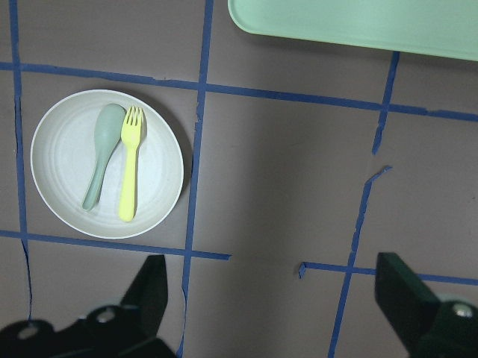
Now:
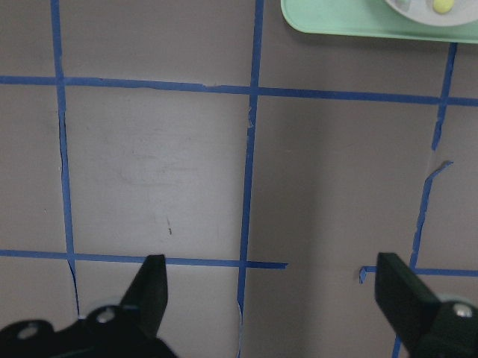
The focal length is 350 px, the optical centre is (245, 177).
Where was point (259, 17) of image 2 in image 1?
[208, 16]
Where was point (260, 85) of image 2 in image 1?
[208, 81]
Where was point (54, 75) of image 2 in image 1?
[11, 61]
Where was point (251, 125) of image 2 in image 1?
[198, 120]
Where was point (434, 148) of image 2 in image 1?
[374, 153]
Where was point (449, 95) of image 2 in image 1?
[391, 102]
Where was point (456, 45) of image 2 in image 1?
[399, 53]
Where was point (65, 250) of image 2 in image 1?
[18, 230]
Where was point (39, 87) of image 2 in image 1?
out of view
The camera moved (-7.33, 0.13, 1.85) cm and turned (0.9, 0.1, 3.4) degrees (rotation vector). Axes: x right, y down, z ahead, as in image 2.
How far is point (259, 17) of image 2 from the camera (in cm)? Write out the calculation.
Same point in image 1: (208, 16)
Lens distortion: small
Without the rotation = (208, 16) rotated by (-0.9, -0.1, -3.4) degrees = (198, 25)
Disparity in x = 198 - 259 = -61 px
Pixels from centre = 198 - 245 = -47 px
Depth = (focal length * move right - pixels from centre * move ahead) / disparity = (350 * (-7.33) - (-47) * 1.85) / (-61) = (-2565.5 - (-86.95)) / (-61) = -2478.55 / (-61) = 40.6 cm
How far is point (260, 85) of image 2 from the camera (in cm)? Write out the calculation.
Same point in image 1: (208, 81)
Lens distortion: small
Without the rotation = (208, 81) rotated by (-0.9, -0.1, -3.4) degrees = (202, 89)
Disparity in x = 202 - 260 = -58 px
Pixels from centre = 202 - 245 = -43 px
Depth = (focal length * move right - pixels from centre * move ahead) / disparity = (350 * (-7.33) - (-43) * 1.85) / (-58) = (-2565.5 - (-79.55)) / (-58) = -2485.95 / (-58) = 42.9 cm
